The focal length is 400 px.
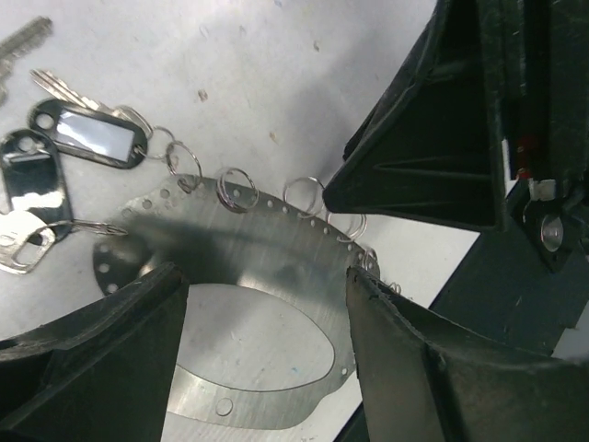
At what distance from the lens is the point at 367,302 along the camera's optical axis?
110 millimetres

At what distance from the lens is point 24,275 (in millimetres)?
160

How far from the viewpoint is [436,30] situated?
0.410ft

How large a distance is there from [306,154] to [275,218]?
4.1 centimetres

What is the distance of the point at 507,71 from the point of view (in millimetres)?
118

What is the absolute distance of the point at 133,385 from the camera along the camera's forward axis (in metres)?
0.094

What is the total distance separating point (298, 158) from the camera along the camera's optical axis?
0.224 m

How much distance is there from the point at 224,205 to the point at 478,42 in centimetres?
12.9

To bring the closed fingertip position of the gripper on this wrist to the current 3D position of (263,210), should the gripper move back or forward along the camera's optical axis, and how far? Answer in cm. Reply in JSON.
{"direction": "forward", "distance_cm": 6.4}

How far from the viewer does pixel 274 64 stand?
0.218 metres

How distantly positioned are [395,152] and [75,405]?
14.0cm

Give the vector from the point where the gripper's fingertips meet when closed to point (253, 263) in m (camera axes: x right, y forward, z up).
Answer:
(-0.010, 0.061, -0.004)

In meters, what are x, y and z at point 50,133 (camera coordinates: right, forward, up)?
(-0.104, 0.164, 0.037)

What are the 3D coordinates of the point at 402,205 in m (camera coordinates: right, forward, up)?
(0.048, 0.179, 0.007)

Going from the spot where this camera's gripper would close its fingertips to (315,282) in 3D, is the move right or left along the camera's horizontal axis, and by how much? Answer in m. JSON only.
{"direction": "right", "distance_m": 0.023}

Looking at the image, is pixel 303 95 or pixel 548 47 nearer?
pixel 548 47

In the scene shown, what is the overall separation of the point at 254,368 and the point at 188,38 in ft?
0.565

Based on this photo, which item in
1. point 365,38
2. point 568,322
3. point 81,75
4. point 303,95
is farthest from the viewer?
point 568,322

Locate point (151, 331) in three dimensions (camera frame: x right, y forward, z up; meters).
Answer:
(-0.039, 0.106, -0.030)

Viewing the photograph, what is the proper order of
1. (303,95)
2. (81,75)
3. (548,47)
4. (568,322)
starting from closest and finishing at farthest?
(548,47)
(81,75)
(303,95)
(568,322)

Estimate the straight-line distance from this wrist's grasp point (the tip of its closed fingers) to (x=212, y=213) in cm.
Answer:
6.3

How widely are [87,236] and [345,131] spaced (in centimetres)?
15.2

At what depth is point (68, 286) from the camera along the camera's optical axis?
0.550 feet

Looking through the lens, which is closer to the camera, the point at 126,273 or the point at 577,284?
the point at 126,273

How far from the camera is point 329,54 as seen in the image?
236mm

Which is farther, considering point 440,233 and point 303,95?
point 440,233

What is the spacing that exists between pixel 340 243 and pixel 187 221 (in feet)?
0.299
